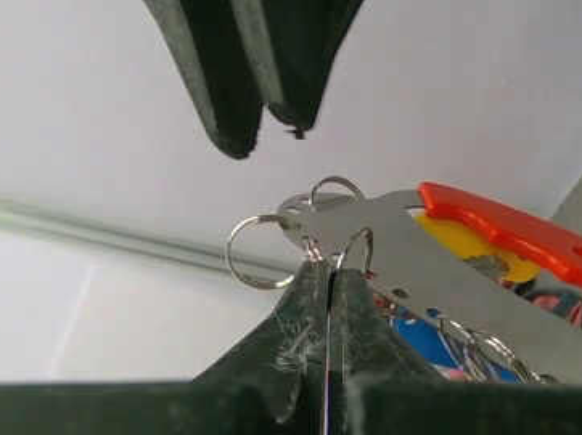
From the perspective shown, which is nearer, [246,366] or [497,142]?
[246,366]

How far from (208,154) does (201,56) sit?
0.697 meters

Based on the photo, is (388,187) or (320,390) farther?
(388,187)

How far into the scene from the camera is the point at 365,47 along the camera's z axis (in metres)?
0.724

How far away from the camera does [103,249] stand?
0.949m

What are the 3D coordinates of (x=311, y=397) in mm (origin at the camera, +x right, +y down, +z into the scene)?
(2, 21, 76)

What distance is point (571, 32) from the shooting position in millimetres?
690

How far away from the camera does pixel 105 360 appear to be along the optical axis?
839 mm

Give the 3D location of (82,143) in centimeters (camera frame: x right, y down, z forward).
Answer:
(-27.4, -9.8, 85.1)

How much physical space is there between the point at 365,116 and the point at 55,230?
0.478 metres

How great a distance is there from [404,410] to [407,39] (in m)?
0.723

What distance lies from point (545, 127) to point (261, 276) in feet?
1.548

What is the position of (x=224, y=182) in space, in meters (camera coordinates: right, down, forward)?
(-0.091, -0.049, 0.883)

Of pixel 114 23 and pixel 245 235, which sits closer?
pixel 114 23

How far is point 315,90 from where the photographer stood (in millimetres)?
155

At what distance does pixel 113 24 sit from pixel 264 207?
322 millimetres

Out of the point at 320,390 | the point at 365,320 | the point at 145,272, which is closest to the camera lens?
the point at 320,390

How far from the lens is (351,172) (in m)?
0.857

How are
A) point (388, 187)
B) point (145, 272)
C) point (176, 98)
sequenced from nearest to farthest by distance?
point (176, 98), point (388, 187), point (145, 272)

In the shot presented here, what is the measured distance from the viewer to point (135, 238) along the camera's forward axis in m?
0.956

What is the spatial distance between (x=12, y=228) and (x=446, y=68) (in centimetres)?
64.1

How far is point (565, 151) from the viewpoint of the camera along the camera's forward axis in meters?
0.804

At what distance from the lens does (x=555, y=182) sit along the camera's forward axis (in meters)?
0.842
